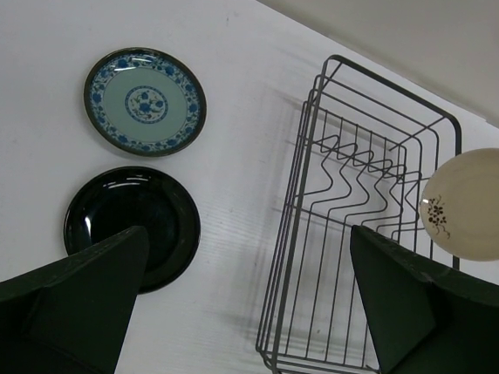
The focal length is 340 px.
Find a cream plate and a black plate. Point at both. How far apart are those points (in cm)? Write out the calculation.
Cream plate: at (473, 216), depth ~ 44.7 cm
Black plate: at (126, 197), depth ~ 40.8 cm
Gap across the image ~ 44.2 cm
Depth gap = 44.7 - 40.8 = 3.9 cm
Total distance = sqrt(gap across the image**2 + depth gap**2) = sqrt(44.2**2 + 3.9**2) = 44.4 cm
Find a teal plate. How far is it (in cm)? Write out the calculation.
Position in the image: (146, 103)
Edge pixels: (85, 102), (205, 102)
Size in the image = 205 - 85 = 120 px
True size ~ 14.9 cm
Distance from the camera = focal length * true size / size in the image = 340 * 14.9 / 120 = 42.2 cm
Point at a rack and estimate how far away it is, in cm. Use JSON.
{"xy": [372, 140], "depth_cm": 59.3}
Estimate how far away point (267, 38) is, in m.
0.550
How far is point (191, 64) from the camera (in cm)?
48.6
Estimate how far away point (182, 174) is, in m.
0.447
